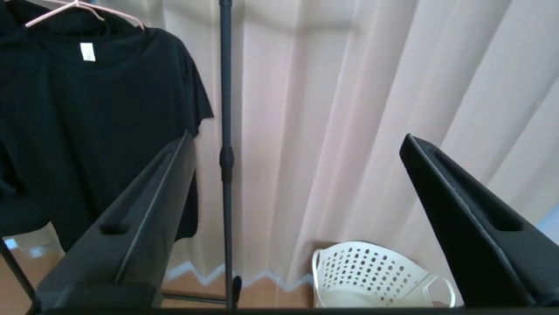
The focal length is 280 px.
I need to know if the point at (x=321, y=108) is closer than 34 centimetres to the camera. no
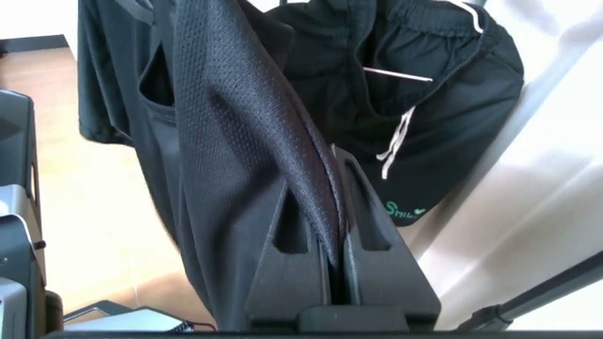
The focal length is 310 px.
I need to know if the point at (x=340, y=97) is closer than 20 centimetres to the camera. no
